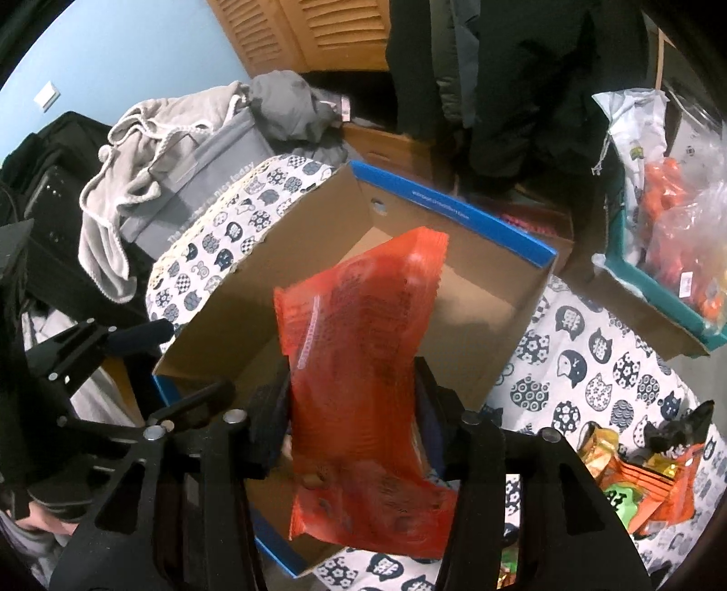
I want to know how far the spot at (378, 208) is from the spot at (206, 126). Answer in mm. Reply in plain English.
Straight-line distance, the spot at (378, 208) to the spot at (206, 126): 449 mm.
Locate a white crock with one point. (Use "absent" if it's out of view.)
absent
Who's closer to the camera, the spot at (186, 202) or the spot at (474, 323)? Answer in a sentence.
Measured from the camera, the closer of the spot at (186, 202) and the spot at (474, 323) is the spot at (474, 323).
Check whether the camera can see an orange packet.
yes
